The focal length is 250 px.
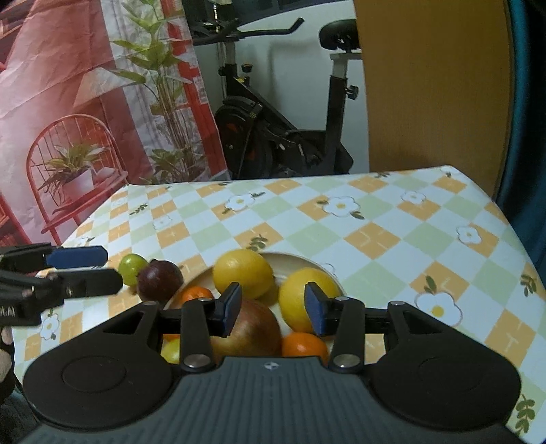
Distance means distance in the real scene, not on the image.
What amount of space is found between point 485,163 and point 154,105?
117.7 centimetres

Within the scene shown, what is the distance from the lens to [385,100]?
44.6 centimetres

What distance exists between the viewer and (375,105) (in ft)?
1.539

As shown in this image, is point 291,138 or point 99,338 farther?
point 291,138

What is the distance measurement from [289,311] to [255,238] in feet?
0.559

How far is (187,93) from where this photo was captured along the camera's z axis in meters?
1.035

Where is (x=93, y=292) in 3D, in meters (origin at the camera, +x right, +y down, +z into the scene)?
(-0.115, 0.043, 0.131)

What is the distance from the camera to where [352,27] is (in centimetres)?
55.0

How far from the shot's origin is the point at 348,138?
1188 millimetres

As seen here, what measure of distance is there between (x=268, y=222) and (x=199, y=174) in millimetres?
942

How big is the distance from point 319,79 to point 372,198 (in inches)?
38.71

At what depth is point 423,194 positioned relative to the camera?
1.213 feet

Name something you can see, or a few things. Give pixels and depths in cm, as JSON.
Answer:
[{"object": "cream plate", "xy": [296, 258], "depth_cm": 28.1}, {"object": "table", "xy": [375, 236], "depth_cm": 32.0}, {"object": "red-yellow apple", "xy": [251, 330], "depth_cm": 18.6}, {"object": "exercise bike", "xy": [273, 137], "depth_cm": 89.3}, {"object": "small green fruit", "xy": [131, 268], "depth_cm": 31.1}, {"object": "dark purple fruit", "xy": [159, 278], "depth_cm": 26.3}]

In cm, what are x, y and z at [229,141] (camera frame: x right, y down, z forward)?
(-23.1, -46.0, 134.0)

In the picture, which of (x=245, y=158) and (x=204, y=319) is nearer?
(x=204, y=319)

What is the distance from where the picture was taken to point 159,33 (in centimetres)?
80.8

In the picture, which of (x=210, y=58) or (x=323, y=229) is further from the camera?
(x=210, y=58)

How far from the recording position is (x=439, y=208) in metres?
0.332
